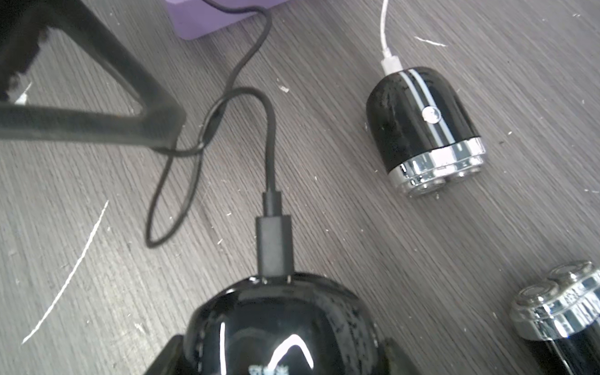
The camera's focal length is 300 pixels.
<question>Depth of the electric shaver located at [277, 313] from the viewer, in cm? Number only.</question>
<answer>7.5</answer>
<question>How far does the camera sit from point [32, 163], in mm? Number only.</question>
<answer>191</answer>
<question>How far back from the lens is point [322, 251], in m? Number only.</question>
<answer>0.179</answer>
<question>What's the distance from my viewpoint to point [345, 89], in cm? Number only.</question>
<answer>21.2</answer>
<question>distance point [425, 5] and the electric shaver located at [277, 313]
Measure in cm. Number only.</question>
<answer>25.1</answer>
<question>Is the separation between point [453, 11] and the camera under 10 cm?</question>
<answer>no</answer>
